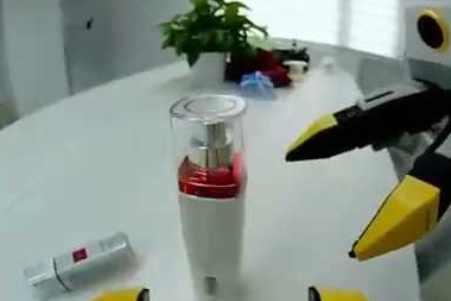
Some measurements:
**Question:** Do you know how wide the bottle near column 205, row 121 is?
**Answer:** Maybe 3.8 centimetres.

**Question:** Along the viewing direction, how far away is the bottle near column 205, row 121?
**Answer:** Roughly 12.0 centimetres.

